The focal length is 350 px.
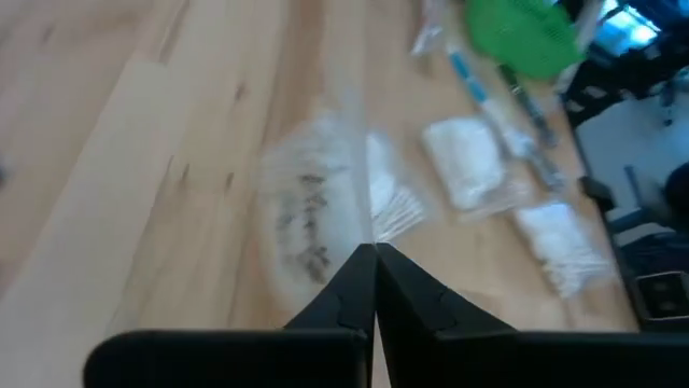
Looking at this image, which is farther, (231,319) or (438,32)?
(438,32)

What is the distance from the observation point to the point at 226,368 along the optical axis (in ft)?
0.112

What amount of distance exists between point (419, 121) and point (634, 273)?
292 mm

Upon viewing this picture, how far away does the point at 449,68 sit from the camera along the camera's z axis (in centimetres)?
41.1

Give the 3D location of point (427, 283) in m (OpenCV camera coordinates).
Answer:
(0.018, 0.019, 0.075)

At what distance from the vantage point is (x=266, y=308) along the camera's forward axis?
0.673 ft

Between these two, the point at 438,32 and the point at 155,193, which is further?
the point at 438,32

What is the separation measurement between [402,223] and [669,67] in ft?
2.235

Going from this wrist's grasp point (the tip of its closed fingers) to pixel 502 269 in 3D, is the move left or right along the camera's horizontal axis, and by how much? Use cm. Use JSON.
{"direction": "right", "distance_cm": 12.6}

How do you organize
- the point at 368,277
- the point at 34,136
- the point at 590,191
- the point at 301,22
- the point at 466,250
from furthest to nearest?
the point at 590,191 → the point at 301,22 → the point at 466,250 → the point at 34,136 → the point at 368,277

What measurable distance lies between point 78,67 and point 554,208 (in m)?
0.409

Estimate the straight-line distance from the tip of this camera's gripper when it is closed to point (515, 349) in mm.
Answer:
75

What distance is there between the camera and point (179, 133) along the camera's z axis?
22.8 cm

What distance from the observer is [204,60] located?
0.859ft

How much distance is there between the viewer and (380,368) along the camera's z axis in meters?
0.219

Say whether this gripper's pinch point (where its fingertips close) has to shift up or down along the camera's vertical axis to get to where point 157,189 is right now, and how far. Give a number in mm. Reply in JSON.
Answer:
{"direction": "up", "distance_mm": 24}

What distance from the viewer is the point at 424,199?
299 millimetres

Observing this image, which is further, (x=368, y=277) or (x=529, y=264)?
(x=529, y=264)

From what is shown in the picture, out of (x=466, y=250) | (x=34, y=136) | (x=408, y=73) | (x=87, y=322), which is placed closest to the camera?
(x=87, y=322)

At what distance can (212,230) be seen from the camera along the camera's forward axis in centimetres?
21.1

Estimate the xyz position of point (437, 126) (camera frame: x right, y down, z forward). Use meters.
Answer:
(0.084, -0.066, 0.324)

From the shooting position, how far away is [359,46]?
352 millimetres

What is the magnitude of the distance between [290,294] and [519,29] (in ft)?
1.398

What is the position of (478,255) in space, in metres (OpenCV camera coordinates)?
(0.113, 0.050, 0.299)

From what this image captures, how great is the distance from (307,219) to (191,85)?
127 mm

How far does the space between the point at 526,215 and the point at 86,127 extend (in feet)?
1.138

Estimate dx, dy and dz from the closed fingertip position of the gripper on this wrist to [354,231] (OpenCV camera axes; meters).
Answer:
(-0.005, 0.005, 0.136)
